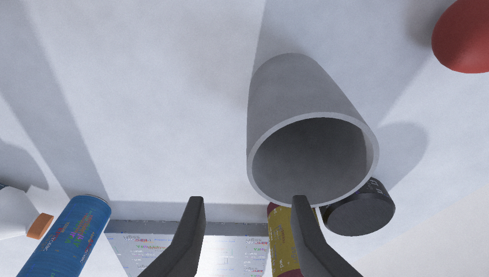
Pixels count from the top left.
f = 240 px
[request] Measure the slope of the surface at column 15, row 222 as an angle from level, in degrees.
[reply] 61
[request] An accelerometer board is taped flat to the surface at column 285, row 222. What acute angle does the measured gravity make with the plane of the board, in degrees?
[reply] 0
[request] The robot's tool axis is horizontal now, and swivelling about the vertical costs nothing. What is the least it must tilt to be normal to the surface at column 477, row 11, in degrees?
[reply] 25
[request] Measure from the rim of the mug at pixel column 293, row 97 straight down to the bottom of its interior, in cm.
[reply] 9.8
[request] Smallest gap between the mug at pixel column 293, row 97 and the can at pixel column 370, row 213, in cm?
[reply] 7.0
